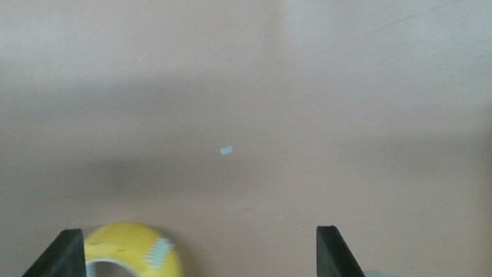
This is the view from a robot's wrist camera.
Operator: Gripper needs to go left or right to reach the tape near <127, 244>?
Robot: Left
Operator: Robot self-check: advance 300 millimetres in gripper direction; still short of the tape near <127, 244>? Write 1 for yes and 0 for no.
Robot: 0
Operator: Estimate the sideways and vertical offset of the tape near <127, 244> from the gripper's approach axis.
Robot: Left: 79 millimetres, down: 103 millimetres
